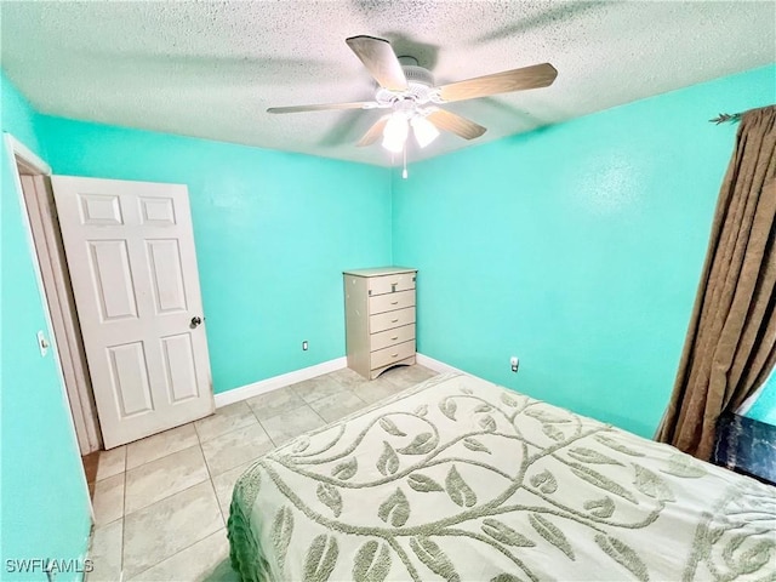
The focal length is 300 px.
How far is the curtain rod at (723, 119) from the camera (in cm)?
151.9
